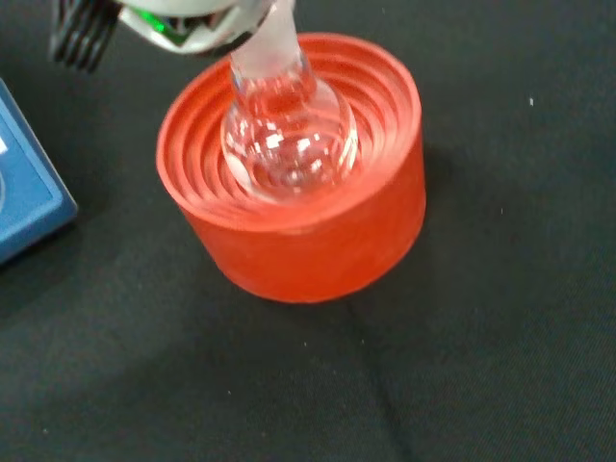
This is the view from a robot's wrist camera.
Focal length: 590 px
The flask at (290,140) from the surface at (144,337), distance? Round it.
About 0.09 m.

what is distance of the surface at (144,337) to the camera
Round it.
About 0.23 m.

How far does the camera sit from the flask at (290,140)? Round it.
About 0.20 m.

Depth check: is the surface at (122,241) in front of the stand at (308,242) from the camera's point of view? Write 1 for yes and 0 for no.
0

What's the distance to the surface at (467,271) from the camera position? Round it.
About 0.21 m.

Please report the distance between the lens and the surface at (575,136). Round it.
About 0.24 m.

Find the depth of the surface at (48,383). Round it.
About 0.22 m.

